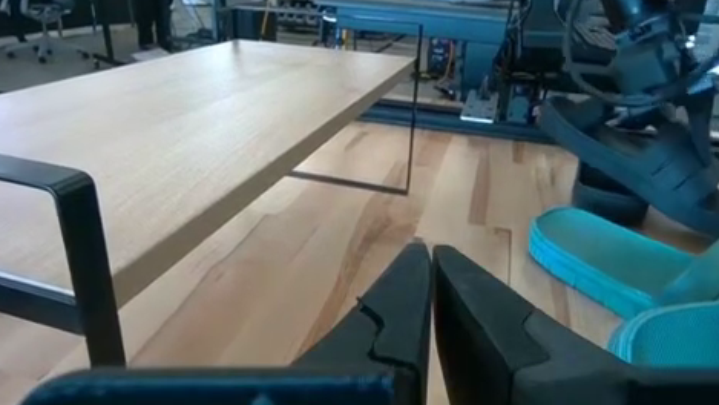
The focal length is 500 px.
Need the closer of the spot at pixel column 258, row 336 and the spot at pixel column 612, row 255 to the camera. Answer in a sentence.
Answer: Of the two, the spot at pixel column 258, row 336 and the spot at pixel column 612, row 255, the one nearest the camera is the spot at pixel column 258, row 336.
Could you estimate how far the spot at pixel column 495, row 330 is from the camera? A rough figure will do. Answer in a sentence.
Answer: In camera coordinates, the spot at pixel column 495, row 330 has a depth of 7 cm.
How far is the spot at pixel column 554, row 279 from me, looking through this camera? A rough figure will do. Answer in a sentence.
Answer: The camera's distance to the spot at pixel column 554, row 279 comes out to 38 cm.
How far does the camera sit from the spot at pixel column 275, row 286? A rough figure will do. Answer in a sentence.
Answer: The spot at pixel column 275, row 286 sits 35 cm from the camera.
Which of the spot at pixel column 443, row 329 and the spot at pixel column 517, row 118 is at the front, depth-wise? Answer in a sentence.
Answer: The spot at pixel column 443, row 329 and the spot at pixel column 517, row 118 differ in depth, and the closer of them is the spot at pixel column 443, row 329.
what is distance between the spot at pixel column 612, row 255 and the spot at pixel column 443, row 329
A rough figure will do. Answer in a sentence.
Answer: The actual distance between the spot at pixel column 612, row 255 and the spot at pixel column 443, row 329 is close to 33 cm.
